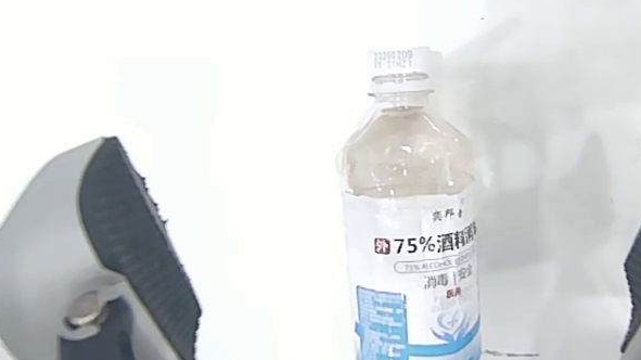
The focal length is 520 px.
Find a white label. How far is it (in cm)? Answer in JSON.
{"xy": [411, 252], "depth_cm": 21.5}
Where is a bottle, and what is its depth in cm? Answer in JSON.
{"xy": [406, 168], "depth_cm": 21.5}
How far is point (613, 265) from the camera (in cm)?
29.1
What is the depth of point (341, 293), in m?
0.303
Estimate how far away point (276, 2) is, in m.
0.270
